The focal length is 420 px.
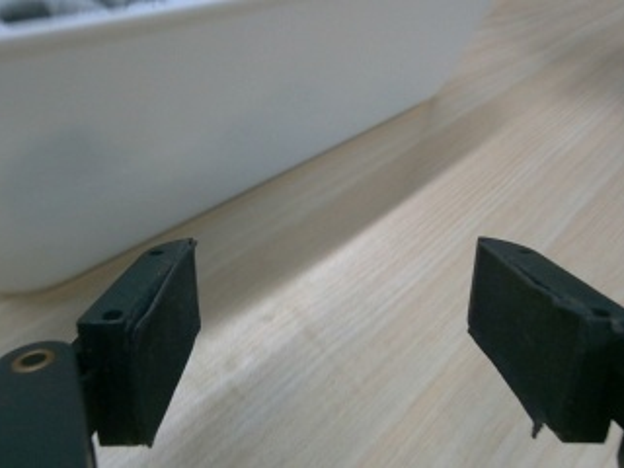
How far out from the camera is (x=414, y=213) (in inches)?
7.81

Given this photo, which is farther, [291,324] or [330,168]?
[330,168]

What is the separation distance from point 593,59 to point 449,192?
0.22m

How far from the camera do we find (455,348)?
0.16 meters

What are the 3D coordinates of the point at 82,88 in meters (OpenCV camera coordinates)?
(-0.051, -0.032, 0.093)

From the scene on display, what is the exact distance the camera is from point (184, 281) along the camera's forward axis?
89 mm

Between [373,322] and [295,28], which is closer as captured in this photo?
[295,28]

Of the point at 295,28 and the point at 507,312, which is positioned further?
the point at 295,28

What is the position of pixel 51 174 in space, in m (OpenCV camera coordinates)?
(-0.067, -0.015, 0.106)

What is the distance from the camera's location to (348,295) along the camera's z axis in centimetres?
16.6

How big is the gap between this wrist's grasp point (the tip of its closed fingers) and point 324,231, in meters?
0.07

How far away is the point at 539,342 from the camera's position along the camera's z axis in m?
0.08

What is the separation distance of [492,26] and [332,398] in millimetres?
316

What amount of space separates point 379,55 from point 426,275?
0.09 m

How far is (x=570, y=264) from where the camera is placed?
0.648 ft

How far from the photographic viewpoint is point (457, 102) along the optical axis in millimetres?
259

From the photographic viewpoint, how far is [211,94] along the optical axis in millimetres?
122

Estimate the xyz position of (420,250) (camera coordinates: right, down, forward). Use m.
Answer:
(0.047, 0.007, 0.186)

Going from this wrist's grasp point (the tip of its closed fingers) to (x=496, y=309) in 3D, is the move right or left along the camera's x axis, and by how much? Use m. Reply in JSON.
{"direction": "right", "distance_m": 0.031}

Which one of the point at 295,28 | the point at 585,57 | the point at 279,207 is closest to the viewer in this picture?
the point at 295,28

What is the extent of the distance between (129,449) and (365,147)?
0.17m

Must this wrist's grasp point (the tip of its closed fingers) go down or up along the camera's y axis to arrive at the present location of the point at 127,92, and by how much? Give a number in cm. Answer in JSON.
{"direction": "up", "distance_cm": 4.2}

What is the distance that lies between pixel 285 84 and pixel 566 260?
0.15m

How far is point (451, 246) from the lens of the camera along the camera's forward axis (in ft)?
0.62

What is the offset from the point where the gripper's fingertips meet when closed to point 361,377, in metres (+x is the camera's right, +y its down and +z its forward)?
(0.010, 0.042, 0.034)

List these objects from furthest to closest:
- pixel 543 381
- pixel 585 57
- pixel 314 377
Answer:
pixel 585 57
pixel 314 377
pixel 543 381

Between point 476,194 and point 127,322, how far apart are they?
0.19 meters
